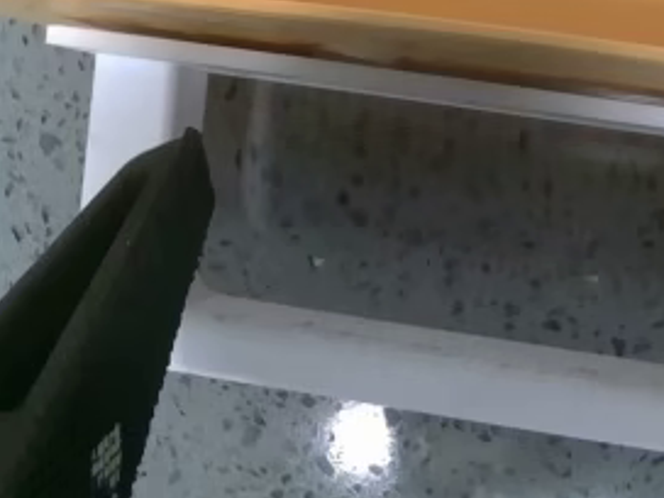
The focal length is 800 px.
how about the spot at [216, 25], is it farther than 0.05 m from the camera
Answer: Yes.
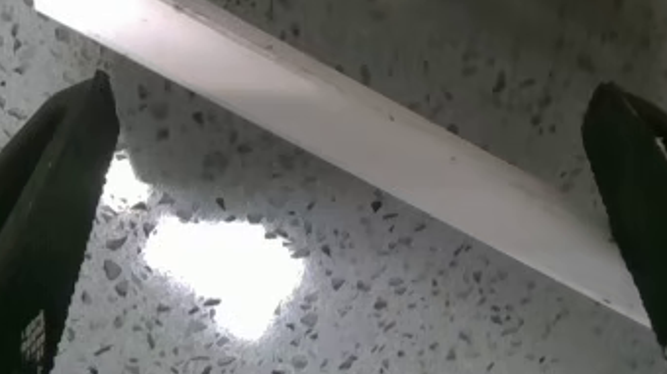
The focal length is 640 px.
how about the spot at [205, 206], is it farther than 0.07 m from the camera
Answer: Yes.
